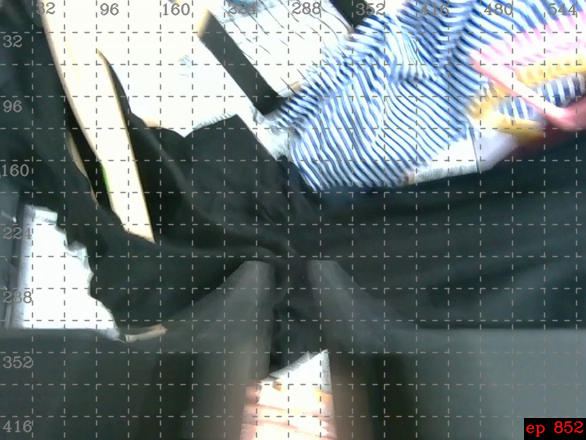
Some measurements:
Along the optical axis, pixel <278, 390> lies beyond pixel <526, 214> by 23.7cm.
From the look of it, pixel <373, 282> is 28.6cm from the camera.
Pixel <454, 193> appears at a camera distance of 22.8cm.
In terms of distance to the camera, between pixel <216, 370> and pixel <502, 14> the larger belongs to pixel <502, 14>.
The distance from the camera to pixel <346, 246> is 27.1cm.
